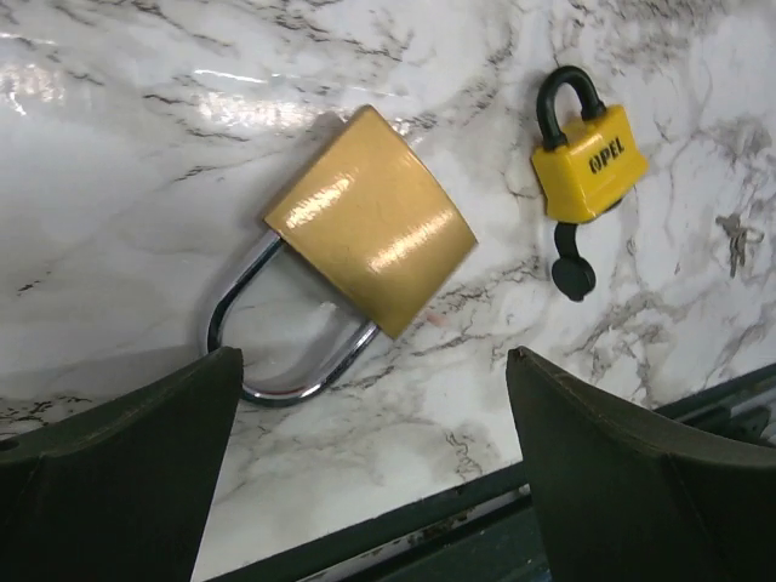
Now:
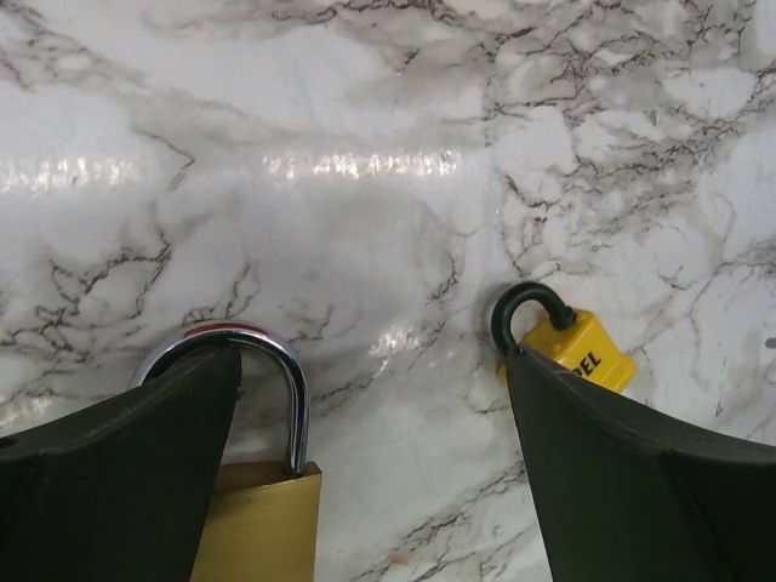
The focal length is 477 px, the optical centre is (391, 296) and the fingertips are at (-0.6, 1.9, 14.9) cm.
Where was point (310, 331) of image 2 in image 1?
[392, 49]
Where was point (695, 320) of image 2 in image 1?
[673, 175]
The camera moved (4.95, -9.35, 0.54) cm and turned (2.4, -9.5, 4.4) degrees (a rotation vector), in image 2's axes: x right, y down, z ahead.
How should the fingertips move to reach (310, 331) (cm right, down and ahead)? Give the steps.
Same point in image 1: (392, 49)
Lens distortion: small
With the camera's turn undone = (392, 49) rotated by (-2.4, 9.5, -4.4) degrees = (453, 69)
Shift in y = 69 − 331 = -262 px
Pixels from centre = 69 − 296 = -227 px
Depth = (focal length × move down − pixels from centre × move ahead) ÷ shift = (477 × (-9.35) − (-227) × 0.54) ÷ (-262) = (-4459.95 − (-122.58)) ÷ (-262) = -4337.37 ÷ (-262) = 16.6 cm
Right of the camera = (x − centre x) × depth ÷ focal length = (310 − 391) × 16.6 ÷ 477 = -2.8 cm
Down from the camera = (y − centre y) × depth ÷ focal length = (331 − 296) × 16.6 ÷ 477 = 1.2 cm
Offset = (right, down, depth) − fingertips = (-2.8, 1.2, 16.6) − (-0.6, 1.9, 14.9) = (-2.2, -0.7, 1.7) cm
Between the fingers? no
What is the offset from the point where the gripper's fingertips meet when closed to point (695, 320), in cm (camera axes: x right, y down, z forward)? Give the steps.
Same point in image 1: (673, 175)
Lens distortion: small
With the camera's turn undone = (673, 175) rotated by (-2.4, 9.5, -4.4) degrees = (777, 156)
Shift in y = 156 − 320 = -164 px
Pixels from centre = 156 − 296 = -140 px
Depth = (focal length × move down − pixels from centre × move ahead) ÷ shift = (477 × (-9.35) − (-140) × 0.54) ÷ (-164) = (-4459.95 − (-75.6)) ÷ (-164) = -4384.35 ÷ (-164) = 26.7 cm
Right of the camera ≈ 17.3 cm
Down from the camera ≈ 1.4 cm
Offset = (right, down, depth) − fingertips = (17.3, 1.4, 26.7) − (-0.6, 1.9, 14.9) = (17.9, -0.5, 11.8) cm
Between the fingers? no
